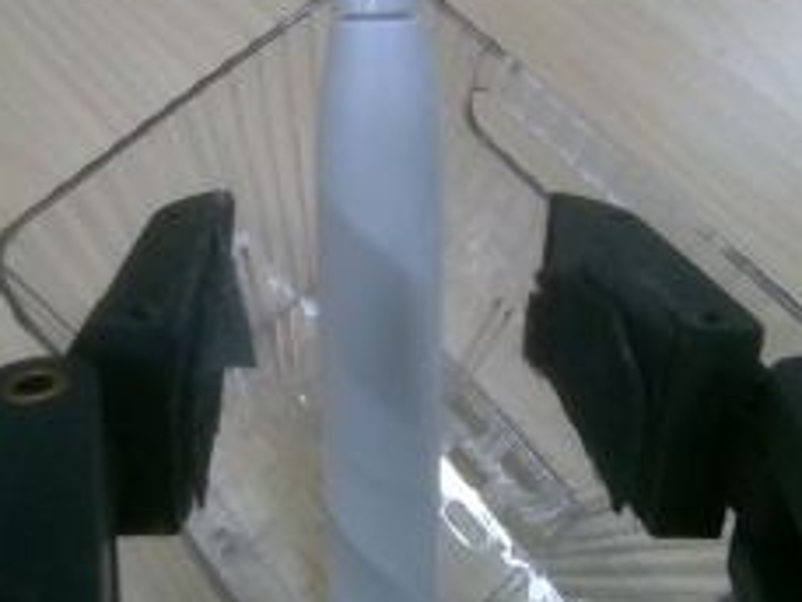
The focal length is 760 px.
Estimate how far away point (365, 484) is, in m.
0.13
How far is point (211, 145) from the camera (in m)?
0.15
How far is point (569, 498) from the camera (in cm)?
20.6
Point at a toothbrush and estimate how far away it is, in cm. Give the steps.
Pixel: (376, 113)
Edge pixels: (320, 199), (439, 199)
Size in the image = 439 - 320 = 119 px
Real size ≈ 2.0 cm
Distance = focal length × real size / size in the image = 760 × 2.0 / 119 = 12.8 cm
